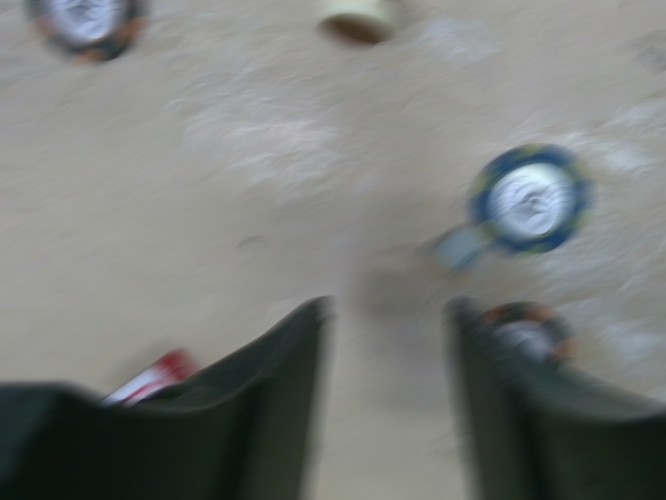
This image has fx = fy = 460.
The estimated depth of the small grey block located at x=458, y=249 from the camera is 17.0 cm.
